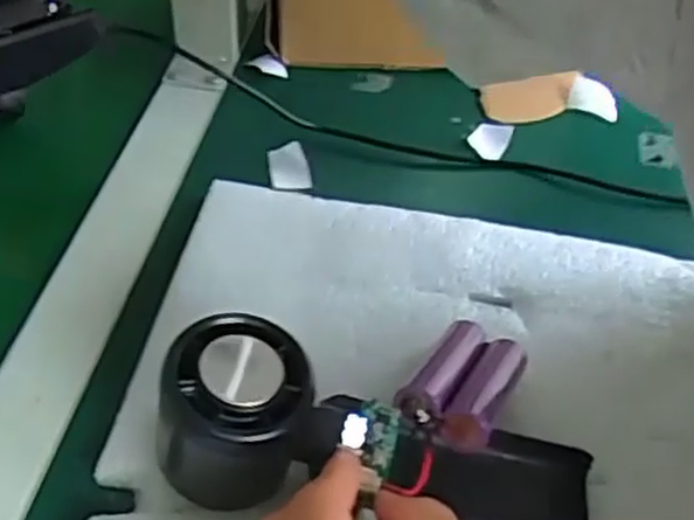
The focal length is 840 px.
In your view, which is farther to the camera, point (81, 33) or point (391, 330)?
point (81, 33)

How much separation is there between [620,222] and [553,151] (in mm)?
60

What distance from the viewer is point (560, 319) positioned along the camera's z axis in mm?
401

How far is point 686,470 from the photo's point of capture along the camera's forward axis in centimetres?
34.7

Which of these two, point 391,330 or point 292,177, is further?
point 292,177

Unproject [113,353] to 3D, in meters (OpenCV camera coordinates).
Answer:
(-0.110, 0.044, 0.387)

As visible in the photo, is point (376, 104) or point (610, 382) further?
point (376, 104)

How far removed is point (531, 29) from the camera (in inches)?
13.26

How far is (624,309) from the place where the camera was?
409 mm

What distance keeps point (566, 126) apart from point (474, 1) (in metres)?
0.190

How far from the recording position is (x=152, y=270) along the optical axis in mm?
431

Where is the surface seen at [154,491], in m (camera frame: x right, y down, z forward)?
(-0.075, 0.089, 0.323)

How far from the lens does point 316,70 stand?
537mm

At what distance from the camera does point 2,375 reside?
363 millimetres

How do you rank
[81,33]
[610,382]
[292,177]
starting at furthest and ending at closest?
[292,177] → [81,33] → [610,382]

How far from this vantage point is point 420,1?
1.138ft

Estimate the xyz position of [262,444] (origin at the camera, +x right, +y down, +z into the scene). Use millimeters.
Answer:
(-30, 62, 287)

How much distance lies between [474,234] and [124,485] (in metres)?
0.208

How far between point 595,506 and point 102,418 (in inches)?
8.01

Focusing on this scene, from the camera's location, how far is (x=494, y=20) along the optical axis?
1.131ft

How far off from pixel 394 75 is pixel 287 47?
0.071m

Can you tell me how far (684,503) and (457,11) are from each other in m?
0.208

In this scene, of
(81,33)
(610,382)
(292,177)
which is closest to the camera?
(610,382)
